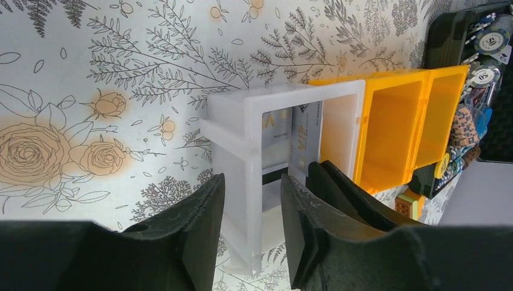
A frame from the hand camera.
The camera sees the white bin seen at <251, 227> at a depth of 19 cm.
